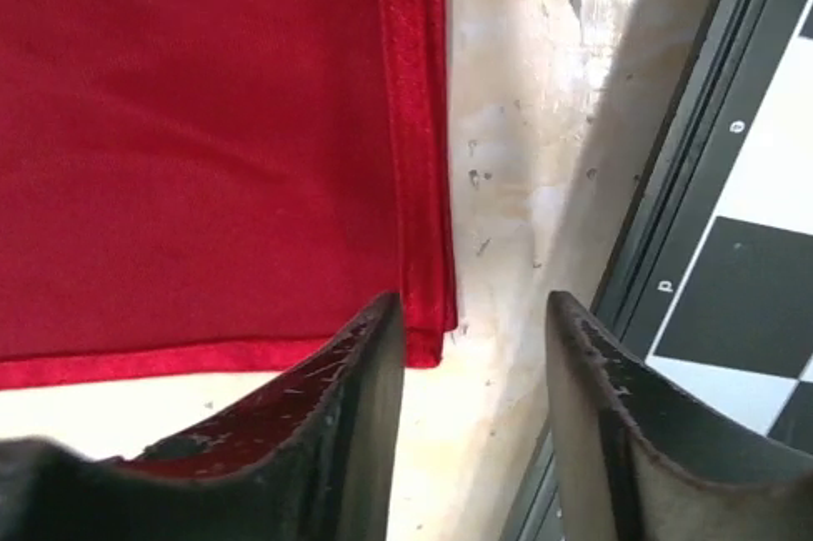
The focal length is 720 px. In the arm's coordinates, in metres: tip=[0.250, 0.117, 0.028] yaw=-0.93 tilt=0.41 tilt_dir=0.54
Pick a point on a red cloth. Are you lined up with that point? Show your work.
Red cloth: pixel (117, 170)
Going straight down, the gripper lands at: (472, 262)
Offset right in the image ≈ -0.072 m
Offset up in the image ≈ 0.025 m
Image right, in the arm's axes = (cos(yaw), sin(yaw)) = (cos(-0.93), sin(-0.93)) = (0.598, -0.802)
Image up, in the arm's axes = (-sin(yaw), cos(yaw)) = (0.802, 0.598)
Move = offset right × image right + offset up × image up = -0.072 × (0.598, -0.802) + 0.025 × (0.802, 0.598) = (-0.023, 0.073) m
New position = tip + move = (0.250, 0.117) + (-0.023, 0.073) = (0.227, 0.190) m
Distance to move = √((-0.023)² + 0.073²) = 0.077 m
Lined up (within 0.02 m)? 0.077 ≥ 0.02, so no
